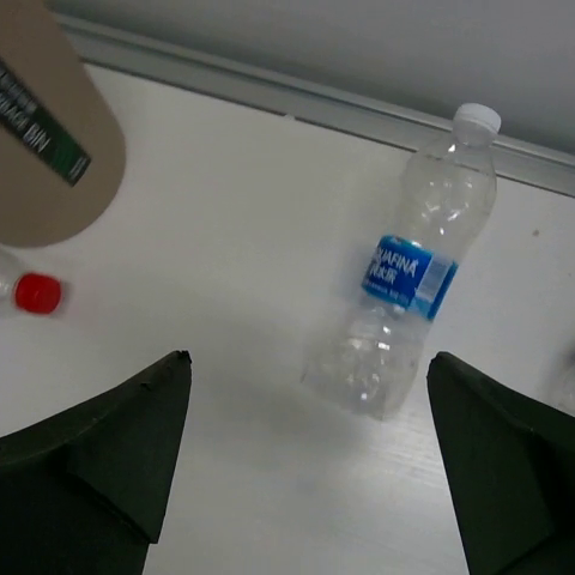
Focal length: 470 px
the blue-labelled bottle seen at (363,370) sideways distance from gripper: right: 0.040 m
depth reading for the blue-labelled bottle seen at (363,370): 0.374 m
